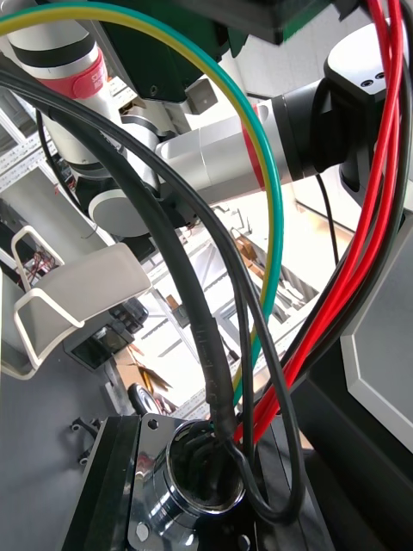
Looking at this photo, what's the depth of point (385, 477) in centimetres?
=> roughly 14.8 cm
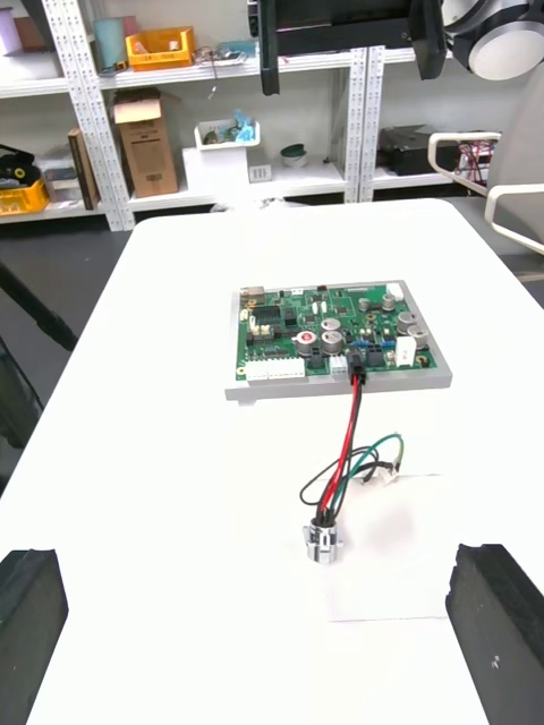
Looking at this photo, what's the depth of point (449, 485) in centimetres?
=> roughly 47.1 cm
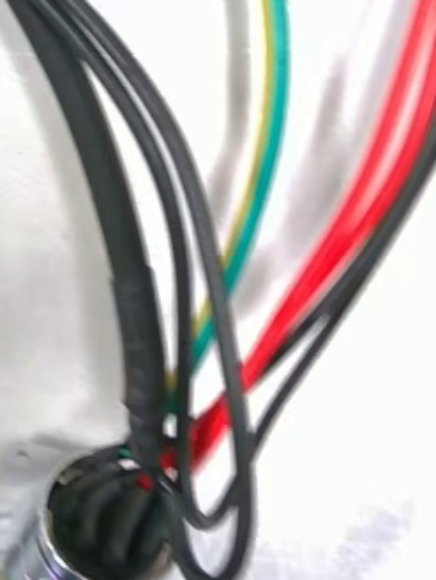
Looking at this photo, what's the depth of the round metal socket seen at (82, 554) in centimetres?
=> roughly 10.2 cm
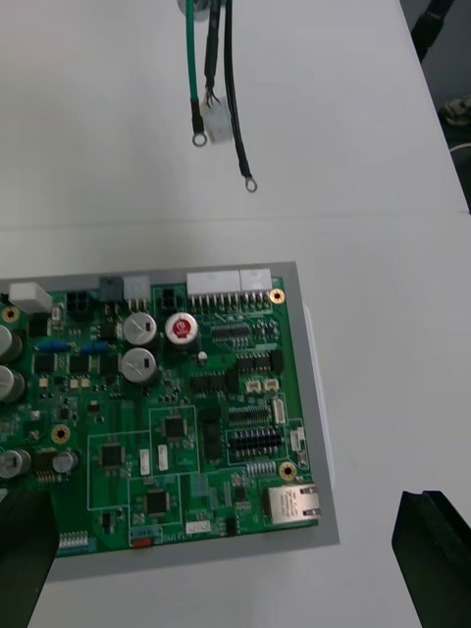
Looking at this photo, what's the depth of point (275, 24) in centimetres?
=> roughly 52.7 cm
